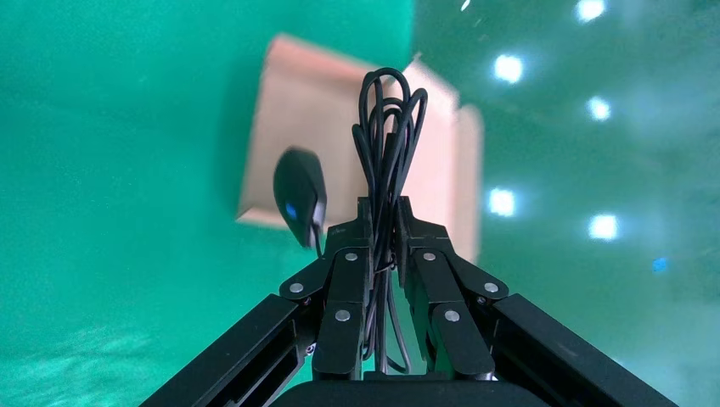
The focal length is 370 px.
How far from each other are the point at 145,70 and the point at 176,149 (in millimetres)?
101

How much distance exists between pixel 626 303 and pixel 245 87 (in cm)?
90.8

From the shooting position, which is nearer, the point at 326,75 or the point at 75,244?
the point at 75,244

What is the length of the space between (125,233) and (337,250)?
38.6 centimetres

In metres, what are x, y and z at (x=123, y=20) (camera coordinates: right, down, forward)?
(-0.284, -0.222, 0.435)

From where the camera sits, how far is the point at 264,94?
501 millimetres

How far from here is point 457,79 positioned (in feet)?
2.218

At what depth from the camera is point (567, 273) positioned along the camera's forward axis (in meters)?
0.749

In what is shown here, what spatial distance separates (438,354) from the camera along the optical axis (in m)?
0.083

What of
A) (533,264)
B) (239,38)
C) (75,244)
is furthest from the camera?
(533,264)

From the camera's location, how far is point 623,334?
0.810 metres

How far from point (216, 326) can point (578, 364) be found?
436 mm

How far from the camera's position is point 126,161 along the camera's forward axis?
1.368 ft

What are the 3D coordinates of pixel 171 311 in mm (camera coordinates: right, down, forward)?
(-217, 118, 418)

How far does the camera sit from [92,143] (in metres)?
0.404

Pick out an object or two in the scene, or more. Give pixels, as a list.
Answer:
- mouse [299, 194]

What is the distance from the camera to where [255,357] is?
85 mm

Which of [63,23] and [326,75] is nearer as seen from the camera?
[63,23]
